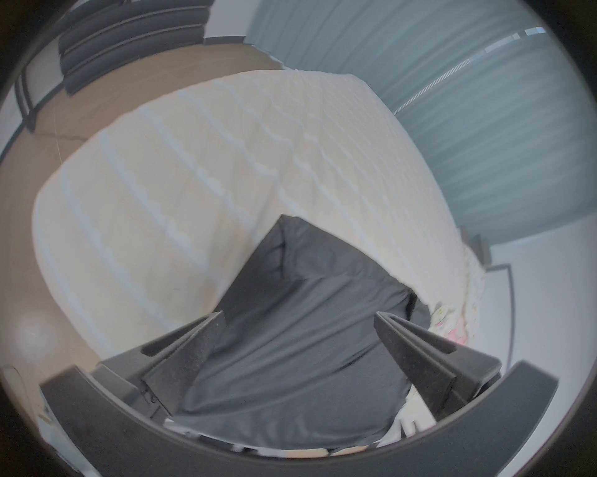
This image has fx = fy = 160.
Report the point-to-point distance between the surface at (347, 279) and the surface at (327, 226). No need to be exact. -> 9 cm
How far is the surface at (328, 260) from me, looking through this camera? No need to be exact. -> 24 cm
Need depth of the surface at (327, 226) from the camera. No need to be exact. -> 26 cm
